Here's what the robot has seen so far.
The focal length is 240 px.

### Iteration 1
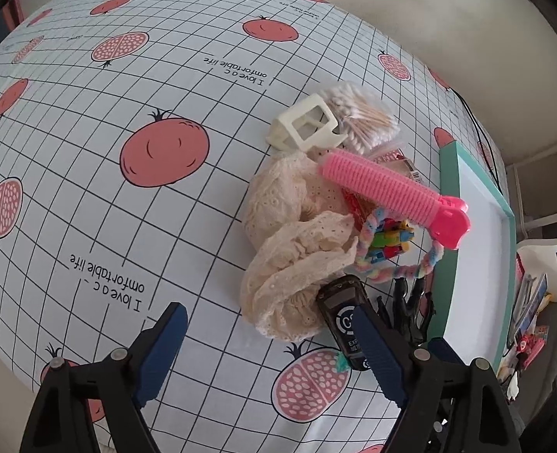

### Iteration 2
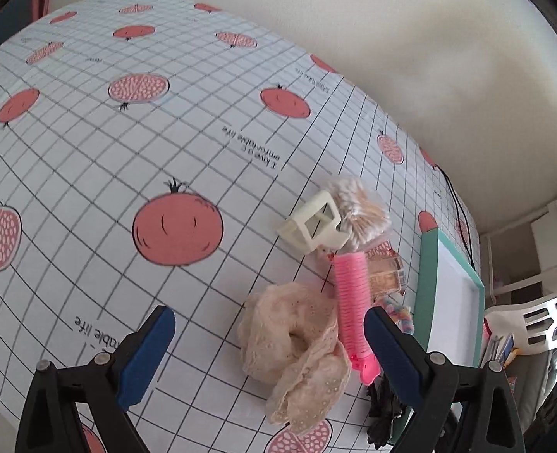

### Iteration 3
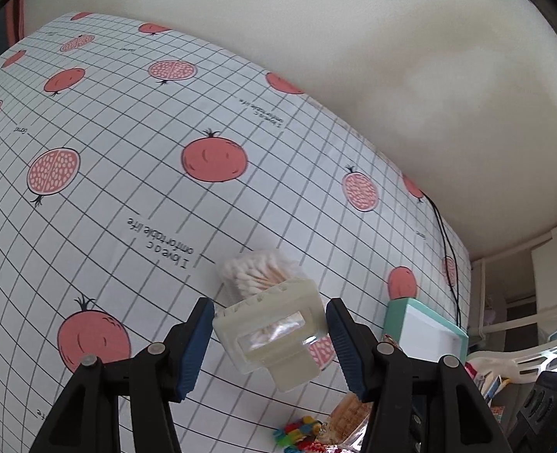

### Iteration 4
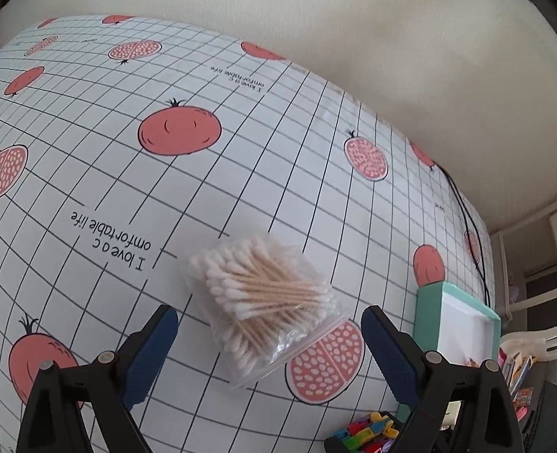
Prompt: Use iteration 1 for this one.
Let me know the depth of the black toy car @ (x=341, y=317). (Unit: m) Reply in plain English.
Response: From the lens, the black toy car @ (x=341, y=317) is about 0.160 metres away.

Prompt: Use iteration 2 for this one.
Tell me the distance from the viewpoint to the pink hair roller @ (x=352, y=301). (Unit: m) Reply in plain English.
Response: Along the camera's viewing axis, the pink hair roller @ (x=352, y=301) is 0.160 metres out.

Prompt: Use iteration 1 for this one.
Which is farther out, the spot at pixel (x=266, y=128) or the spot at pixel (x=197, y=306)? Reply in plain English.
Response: Ranking the spot at pixel (x=266, y=128) and the spot at pixel (x=197, y=306) by depth, the farther comes out as the spot at pixel (x=266, y=128).

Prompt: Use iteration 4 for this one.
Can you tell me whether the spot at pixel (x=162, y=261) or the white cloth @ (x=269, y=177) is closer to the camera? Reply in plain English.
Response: Measured from the camera, the closer of the spot at pixel (x=162, y=261) and the white cloth @ (x=269, y=177) is the spot at pixel (x=162, y=261).

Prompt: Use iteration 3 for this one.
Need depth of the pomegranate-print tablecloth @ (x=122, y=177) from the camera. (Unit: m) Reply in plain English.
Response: Along the camera's viewing axis, the pomegranate-print tablecloth @ (x=122, y=177) is 0.211 metres out.

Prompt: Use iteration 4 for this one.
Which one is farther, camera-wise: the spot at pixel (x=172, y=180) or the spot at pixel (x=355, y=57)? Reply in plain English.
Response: When the spot at pixel (x=172, y=180) and the spot at pixel (x=355, y=57) are compared by camera distance, the farther is the spot at pixel (x=355, y=57).

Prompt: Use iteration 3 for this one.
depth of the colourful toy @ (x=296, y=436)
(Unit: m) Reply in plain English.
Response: Seen from the camera, the colourful toy @ (x=296, y=436) lies at a depth of 0.164 metres.

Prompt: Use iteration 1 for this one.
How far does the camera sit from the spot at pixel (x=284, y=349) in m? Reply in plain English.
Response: The distance between the lens and the spot at pixel (x=284, y=349) is 0.174 metres.

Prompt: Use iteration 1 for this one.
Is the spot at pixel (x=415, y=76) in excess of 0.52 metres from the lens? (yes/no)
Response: no

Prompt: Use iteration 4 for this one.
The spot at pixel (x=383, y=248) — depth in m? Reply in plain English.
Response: The depth of the spot at pixel (x=383, y=248) is 0.236 metres.

